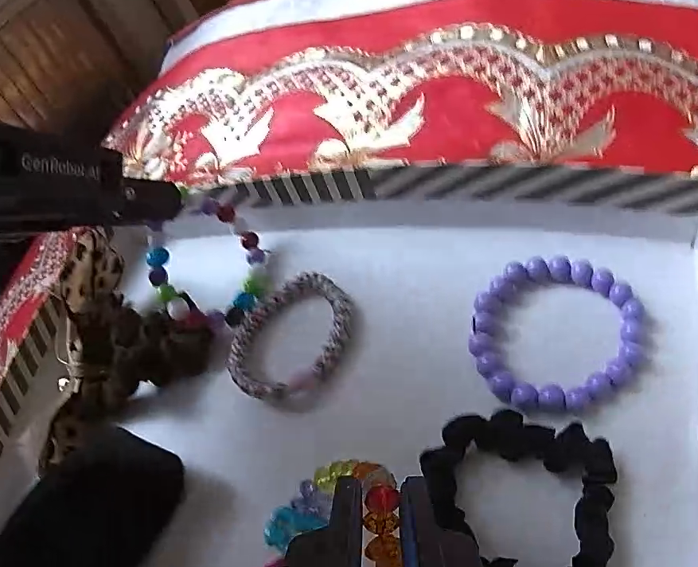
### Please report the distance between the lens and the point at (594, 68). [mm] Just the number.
233

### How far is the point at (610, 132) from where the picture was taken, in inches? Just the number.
8.8

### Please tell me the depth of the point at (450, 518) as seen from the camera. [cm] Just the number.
13.3

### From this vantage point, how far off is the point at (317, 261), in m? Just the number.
0.236

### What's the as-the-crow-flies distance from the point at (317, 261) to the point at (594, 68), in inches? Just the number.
7.4

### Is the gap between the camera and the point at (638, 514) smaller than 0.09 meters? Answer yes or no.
No

